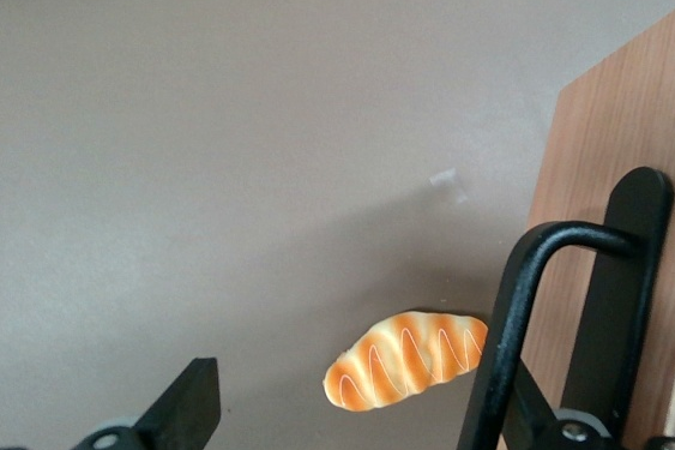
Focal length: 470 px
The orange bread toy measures 2.4 in across.
